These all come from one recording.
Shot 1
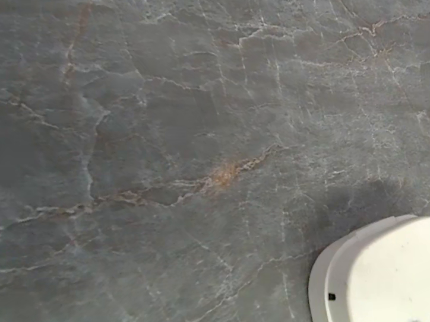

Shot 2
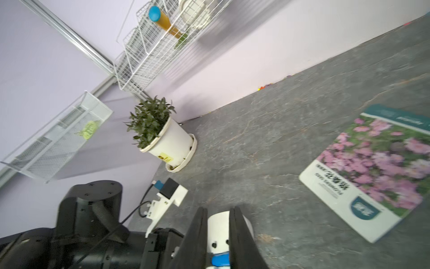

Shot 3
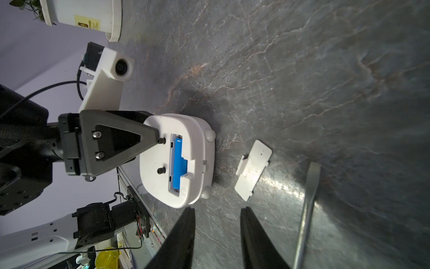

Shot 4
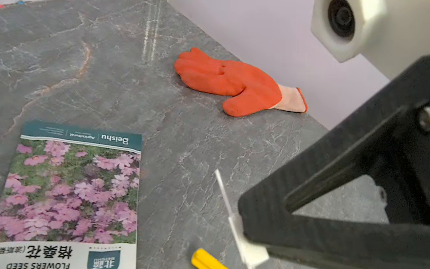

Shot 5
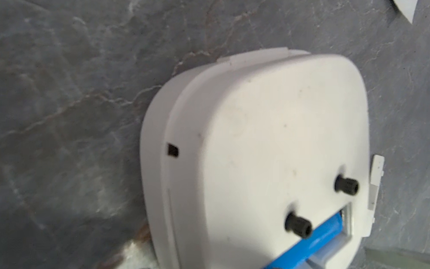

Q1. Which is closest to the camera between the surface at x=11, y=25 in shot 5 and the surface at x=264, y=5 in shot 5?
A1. The surface at x=11, y=25 in shot 5

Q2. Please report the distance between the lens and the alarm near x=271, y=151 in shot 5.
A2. 9.0 cm

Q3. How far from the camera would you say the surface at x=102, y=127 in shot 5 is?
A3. 9.4 cm

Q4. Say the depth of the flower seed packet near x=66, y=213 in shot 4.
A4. 27.1 cm

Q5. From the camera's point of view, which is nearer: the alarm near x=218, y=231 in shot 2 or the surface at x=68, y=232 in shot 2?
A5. The surface at x=68, y=232 in shot 2

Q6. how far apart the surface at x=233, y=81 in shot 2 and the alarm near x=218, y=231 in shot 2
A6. 45.7 cm

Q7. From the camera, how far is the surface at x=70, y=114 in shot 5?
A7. 8.8 cm

